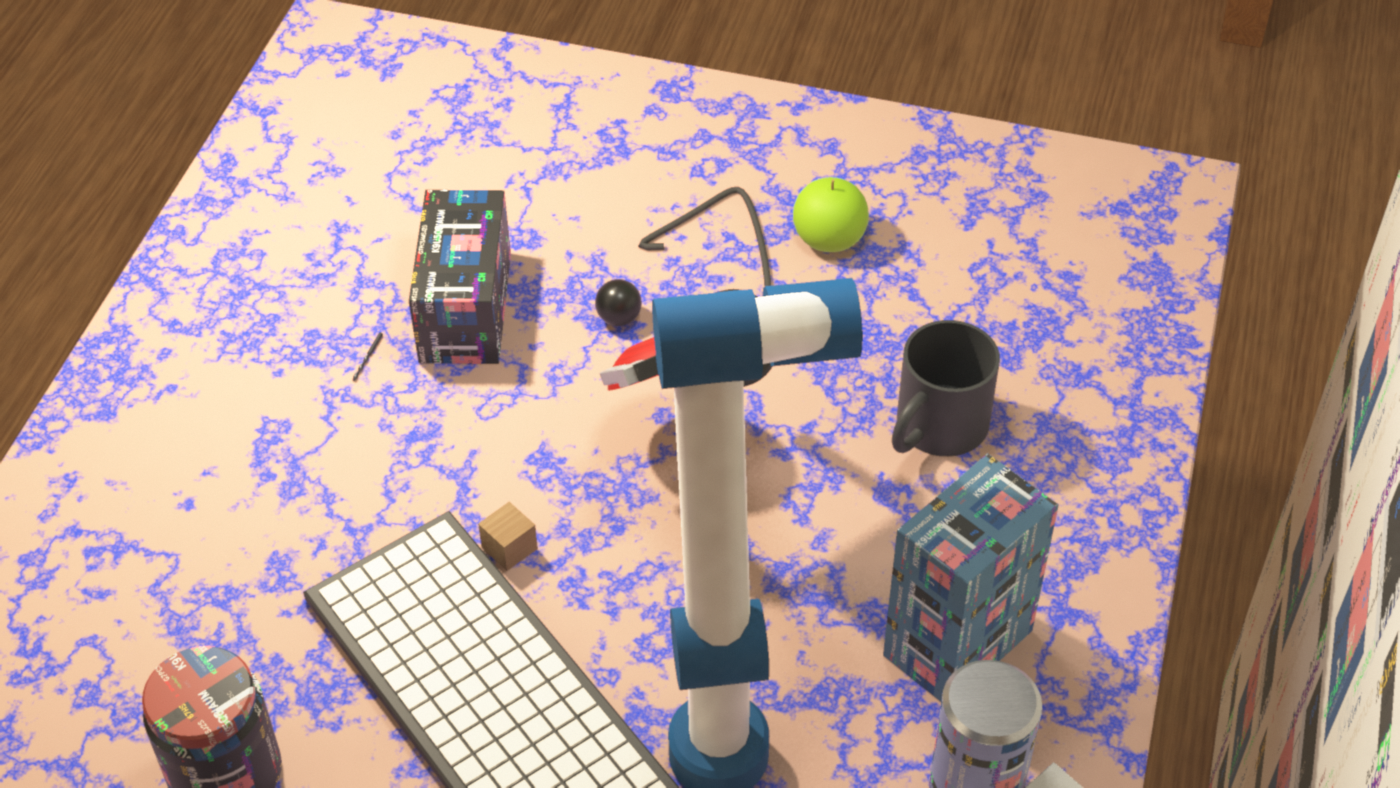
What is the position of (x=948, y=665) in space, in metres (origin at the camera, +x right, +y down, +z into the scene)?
(0.177, 0.193, 1.473)

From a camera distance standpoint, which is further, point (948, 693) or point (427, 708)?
point (427, 708)

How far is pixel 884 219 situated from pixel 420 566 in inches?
21.35

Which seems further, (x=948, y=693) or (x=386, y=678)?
(x=386, y=678)

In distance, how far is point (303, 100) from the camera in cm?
194.6

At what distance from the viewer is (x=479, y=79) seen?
1965 mm

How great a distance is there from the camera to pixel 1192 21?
10.851ft

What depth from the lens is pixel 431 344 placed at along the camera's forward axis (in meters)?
1.712

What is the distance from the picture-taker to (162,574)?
62.63 inches

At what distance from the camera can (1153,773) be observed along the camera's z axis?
2.418 metres

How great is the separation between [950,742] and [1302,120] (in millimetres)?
2033

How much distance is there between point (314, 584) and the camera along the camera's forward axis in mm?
1584

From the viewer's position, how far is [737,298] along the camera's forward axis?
3.993 feet

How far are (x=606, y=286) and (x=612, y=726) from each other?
0.415 m

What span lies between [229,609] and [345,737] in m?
0.151

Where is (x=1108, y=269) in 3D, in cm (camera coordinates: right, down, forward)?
(35.5, -10.8, 179.8)

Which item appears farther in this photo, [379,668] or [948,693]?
[379,668]
